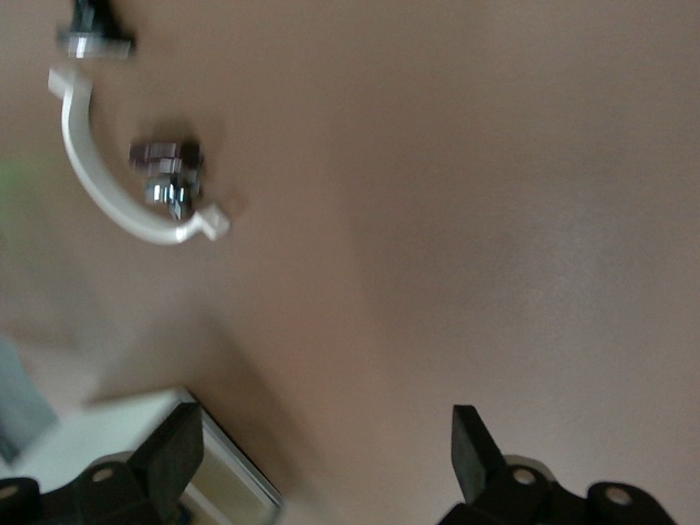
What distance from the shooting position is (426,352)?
412 millimetres

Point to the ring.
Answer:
[111, 197]

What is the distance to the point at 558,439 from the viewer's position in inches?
16.20

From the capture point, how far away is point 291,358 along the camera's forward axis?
489 millimetres

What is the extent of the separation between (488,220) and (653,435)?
250mm

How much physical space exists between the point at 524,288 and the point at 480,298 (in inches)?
1.43

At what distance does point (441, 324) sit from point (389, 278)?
64 mm

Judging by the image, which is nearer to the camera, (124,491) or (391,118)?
(124,491)

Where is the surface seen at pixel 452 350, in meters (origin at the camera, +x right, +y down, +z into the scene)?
(0.093, 0.078, 0.399)

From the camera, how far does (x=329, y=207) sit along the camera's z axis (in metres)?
0.361

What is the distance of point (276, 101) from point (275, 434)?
17.93 inches

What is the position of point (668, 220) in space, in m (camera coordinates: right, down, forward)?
(0.206, -0.031, 0.275)

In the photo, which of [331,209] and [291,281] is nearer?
[331,209]

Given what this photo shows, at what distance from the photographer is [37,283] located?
606mm

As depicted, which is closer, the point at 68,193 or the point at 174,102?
the point at 174,102

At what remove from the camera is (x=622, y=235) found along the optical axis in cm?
29.0

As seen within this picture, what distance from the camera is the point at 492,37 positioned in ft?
0.840

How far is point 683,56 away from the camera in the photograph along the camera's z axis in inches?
9.05
